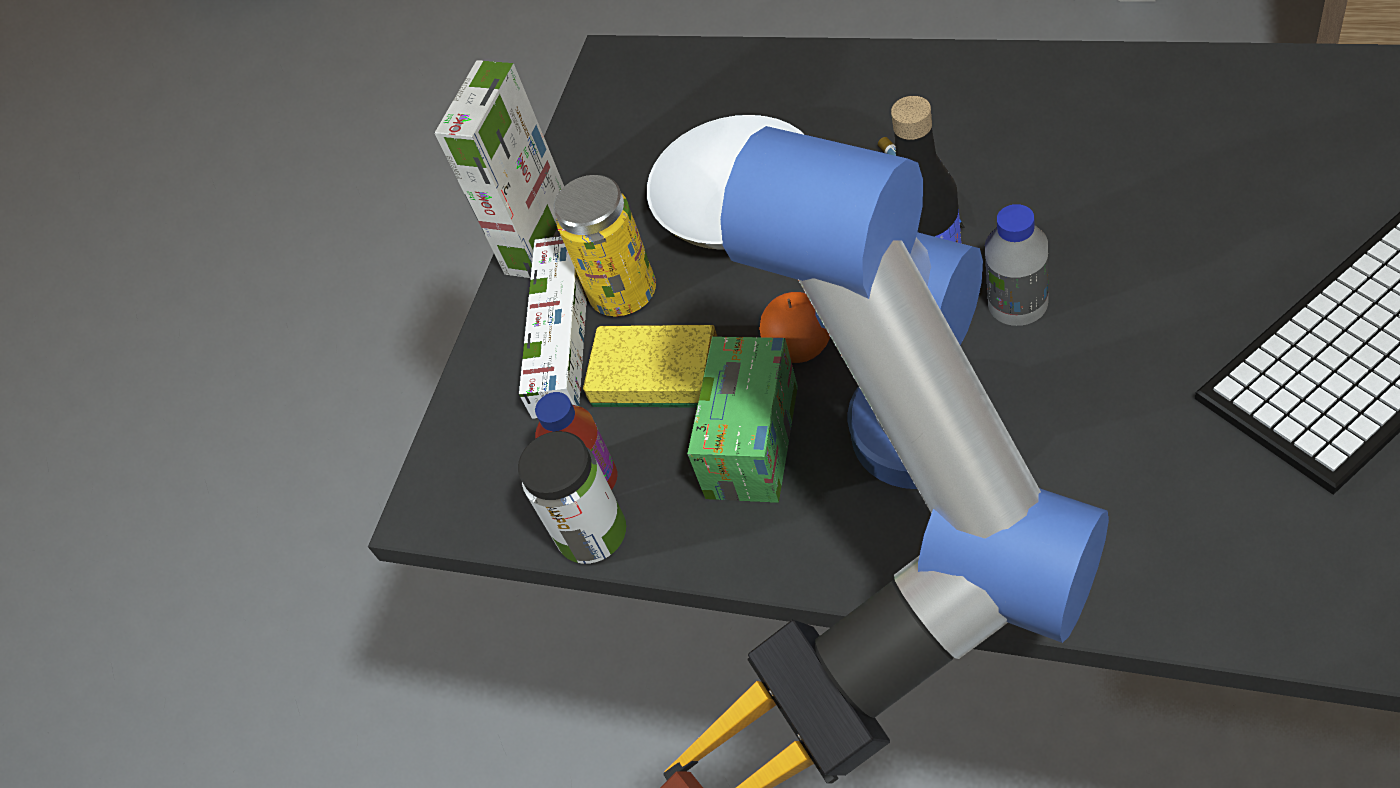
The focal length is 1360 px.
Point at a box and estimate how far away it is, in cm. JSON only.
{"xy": [502, 163], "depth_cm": 124.1}
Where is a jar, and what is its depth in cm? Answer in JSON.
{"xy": [604, 245], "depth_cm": 120.7}
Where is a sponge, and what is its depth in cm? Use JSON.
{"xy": [648, 365], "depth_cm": 121.5}
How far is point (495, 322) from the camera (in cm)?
132.2
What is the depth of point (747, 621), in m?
2.14
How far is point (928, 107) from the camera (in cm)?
104.3
